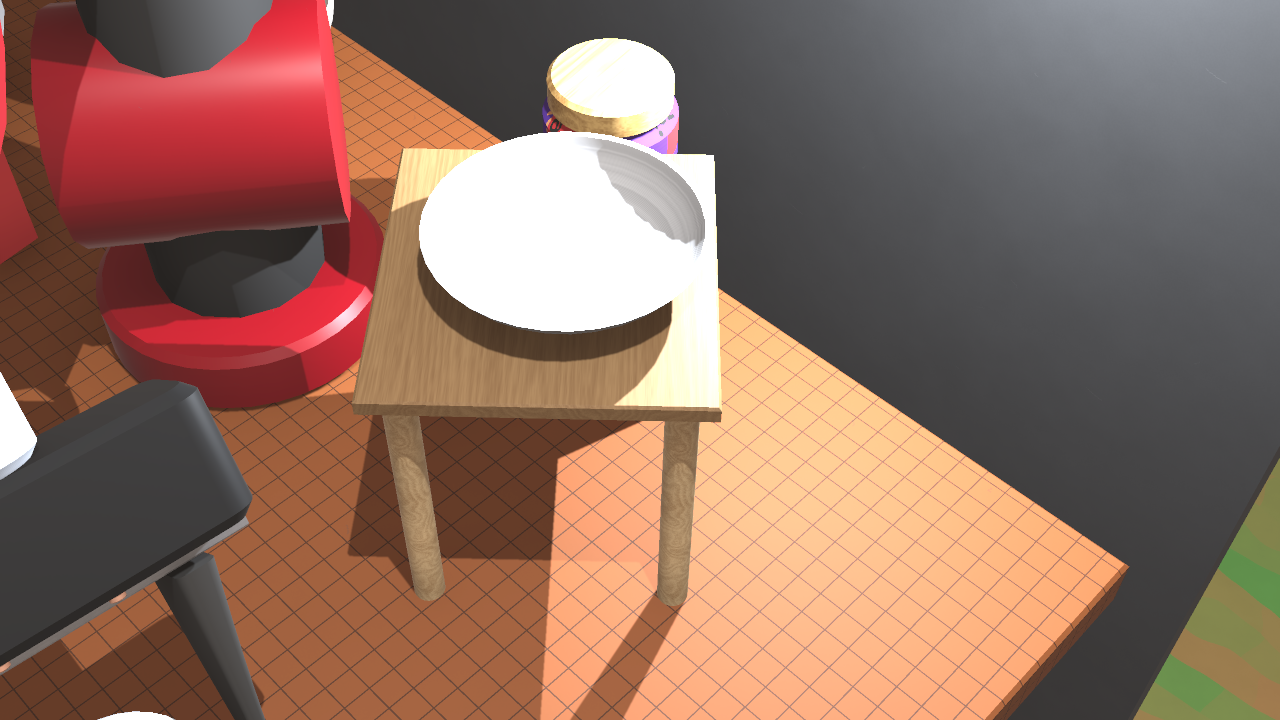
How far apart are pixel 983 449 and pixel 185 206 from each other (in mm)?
505

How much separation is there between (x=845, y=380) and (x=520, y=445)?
0.16 metres

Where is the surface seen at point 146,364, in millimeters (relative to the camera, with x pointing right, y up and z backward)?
(-229, -2, -664)

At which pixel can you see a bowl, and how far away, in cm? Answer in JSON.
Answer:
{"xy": [566, 232], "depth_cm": 55.4}

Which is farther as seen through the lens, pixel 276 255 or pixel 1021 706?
pixel 1021 706

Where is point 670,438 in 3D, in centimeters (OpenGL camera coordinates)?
(1.1, -2.9, -52.7)

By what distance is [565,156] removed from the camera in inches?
22.36

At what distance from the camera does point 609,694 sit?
580 millimetres

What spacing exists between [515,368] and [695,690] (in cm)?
16.3

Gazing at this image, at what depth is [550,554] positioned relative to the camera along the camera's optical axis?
625 mm

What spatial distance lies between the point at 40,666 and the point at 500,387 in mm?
241

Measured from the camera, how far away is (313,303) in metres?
0.68

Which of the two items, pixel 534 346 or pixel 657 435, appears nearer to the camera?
pixel 534 346

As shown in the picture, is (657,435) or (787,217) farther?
(787,217)

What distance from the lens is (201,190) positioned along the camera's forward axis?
59.6 cm

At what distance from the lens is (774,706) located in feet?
1.89

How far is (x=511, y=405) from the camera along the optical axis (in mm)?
501

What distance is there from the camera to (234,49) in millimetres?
586
